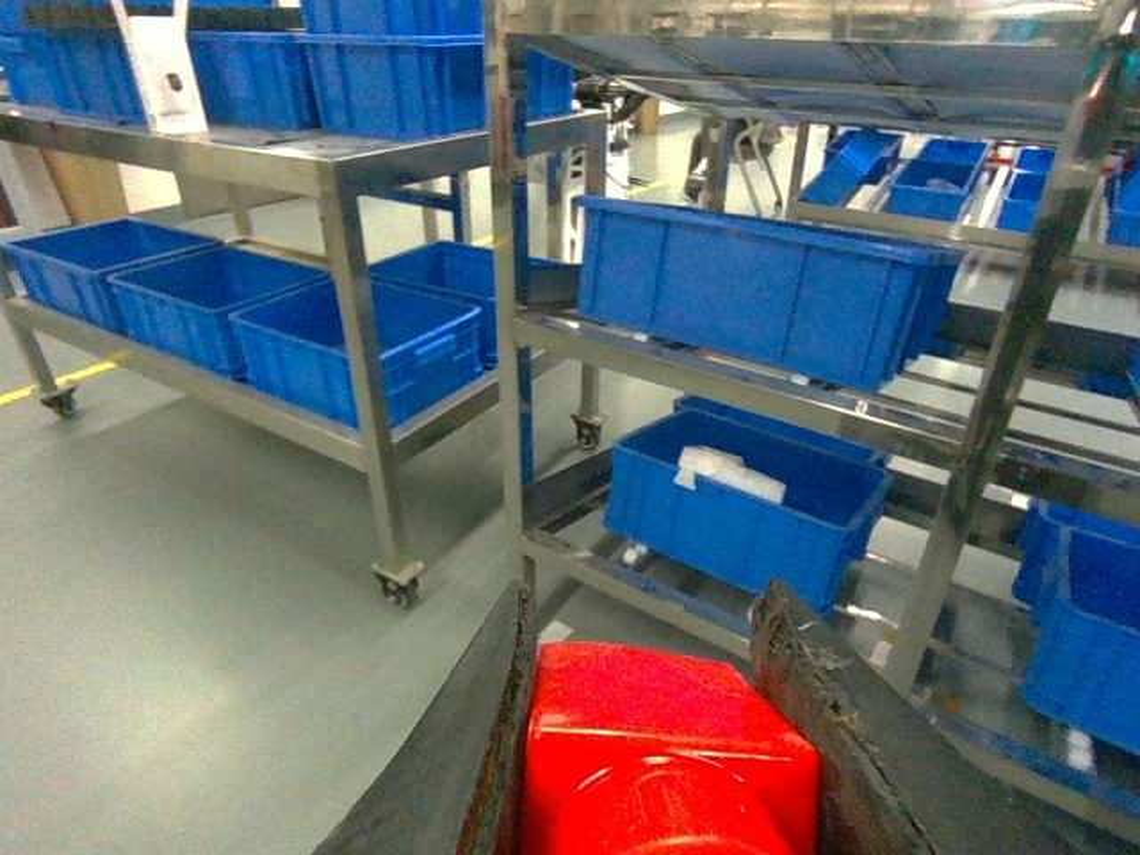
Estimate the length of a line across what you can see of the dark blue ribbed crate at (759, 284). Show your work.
Physical span ≈ 17.3 cm
Endpoints: (748, 357), (770, 221)
Apparent span = √((770 - 748)² + (357 - 221)²) = 138 px
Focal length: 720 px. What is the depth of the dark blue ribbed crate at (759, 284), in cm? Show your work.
Distance = focal length × physical span / apparent span = 720 × 17.3 / 138 = 90.3 cm
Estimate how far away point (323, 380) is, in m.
1.37
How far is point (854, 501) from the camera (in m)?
1.33
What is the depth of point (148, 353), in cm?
168.4
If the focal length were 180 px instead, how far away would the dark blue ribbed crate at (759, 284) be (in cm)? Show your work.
Distance = focal length × physical span / apparent span = 180 × 17.3 / 138 = 22.6 cm
